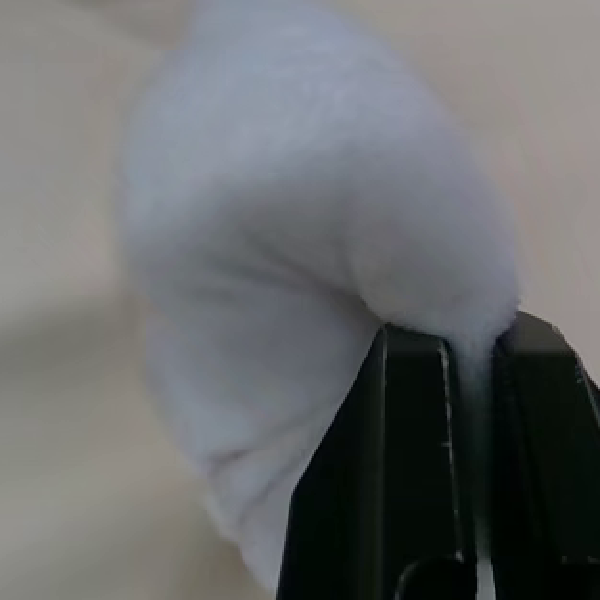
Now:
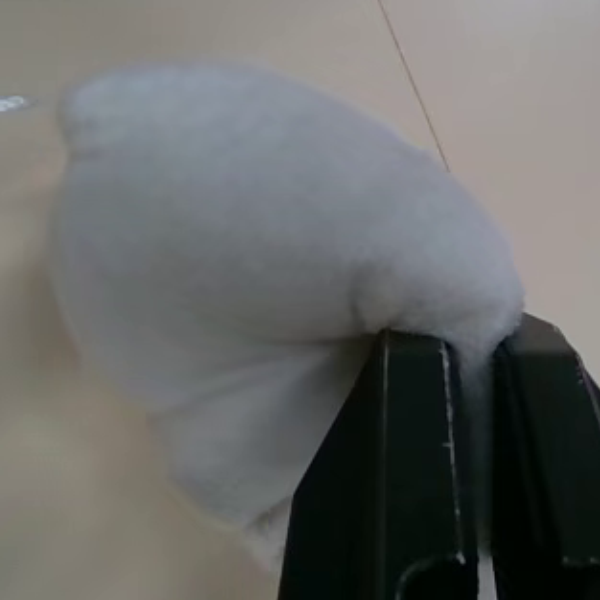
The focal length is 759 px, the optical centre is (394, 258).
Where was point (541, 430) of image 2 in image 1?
on the gripper
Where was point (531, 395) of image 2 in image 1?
on the gripper
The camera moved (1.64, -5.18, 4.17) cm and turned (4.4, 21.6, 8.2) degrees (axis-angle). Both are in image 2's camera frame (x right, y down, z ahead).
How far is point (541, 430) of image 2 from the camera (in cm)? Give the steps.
In image 1: it moves with the camera, so can't triangulate
Depth by eye ≈ 6.9 cm
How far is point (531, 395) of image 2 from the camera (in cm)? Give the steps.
In image 1: it moves with the camera, so can't triangulate
Depth by eye ≈ 7.2 cm
